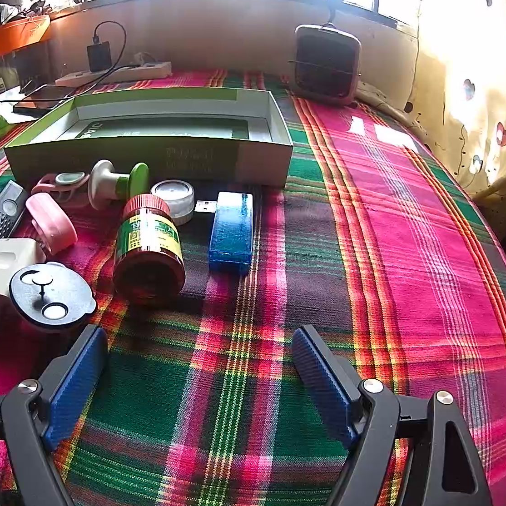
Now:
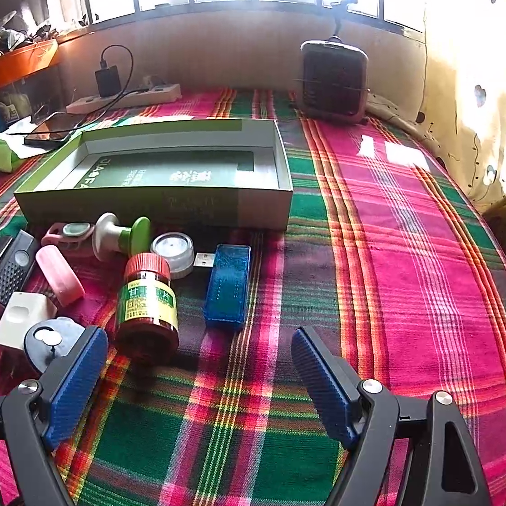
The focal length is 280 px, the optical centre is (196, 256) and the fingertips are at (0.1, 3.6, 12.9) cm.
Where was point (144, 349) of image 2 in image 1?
[145, 282]
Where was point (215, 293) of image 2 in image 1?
[220, 235]
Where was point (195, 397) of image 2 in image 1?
[202, 343]
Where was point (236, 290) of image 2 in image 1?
[241, 232]
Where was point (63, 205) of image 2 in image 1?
[57, 156]
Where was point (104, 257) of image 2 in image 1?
[100, 205]
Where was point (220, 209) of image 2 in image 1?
[220, 162]
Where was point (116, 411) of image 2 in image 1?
[111, 362]
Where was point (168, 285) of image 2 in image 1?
[170, 220]
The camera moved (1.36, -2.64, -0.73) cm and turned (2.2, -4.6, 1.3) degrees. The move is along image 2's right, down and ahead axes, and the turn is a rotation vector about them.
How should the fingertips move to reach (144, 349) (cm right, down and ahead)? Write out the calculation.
Match in image 1: (145, 282)
Lens distortion: small
Without the rotation = (145, 282) rotated by (-2.2, 4.6, -1.3) degrees = (168, 293)
Parallax in y = 293 - 349 = -56 px
Pixels from centre = 293 - 256 = 37 px
Depth = (focal length * move down - pixels from centre * move ahead) / parallax = (280 * (-2.64) - 37 * (-0.73)) / (-56) = (-739.2 - (-27.01)) / (-56) = -712.19 / (-56) = 12.7 cm
Right of the camera ≈ -2.5 cm
Down from the camera ≈ 4.4 cm
Offset = (right, down, depth) - fingertips = (-2.5, 4.4, 12.7) - (0.1, 3.6, 12.9) = (-2.6, 0.8, -0.2) cm
Between the fingers? maybe
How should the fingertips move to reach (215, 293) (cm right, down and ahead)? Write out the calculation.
Match in image 1: (220, 235)
Lens distortion: small
Without the rotation = (220, 235) rotated by (-2.2, 4.6, -1.3) degrees = (242, 245)
Parallax in y = 245 - 293 = -48 px
Pixels from centre = 245 - 256 = -11 px
Depth = (focal length * move down - pixels from centre * move ahead) / parallax = (280 * (-2.64) - (-11) * (-0.73)) / (-48) = (-739.2 - 8.03) / (-48) = -747.23 / (-48) = 15.6 cm
Right of the camera = (x - centre x) * depth / focal length = (215 - 196) * 15.6 / 280 = 1.1 cm
Down from the camera = (y - centre y) * depth / focal length = (293 - 256) * 15.6 / 280 = 2.1 cm
Offset = (right, down, depth) - fingertips = (1.1, 2.1, 15.6) - (0.1, 3.6, 12.9) = (1.0, -1.5, 2.7) cm
Between the fingers? no
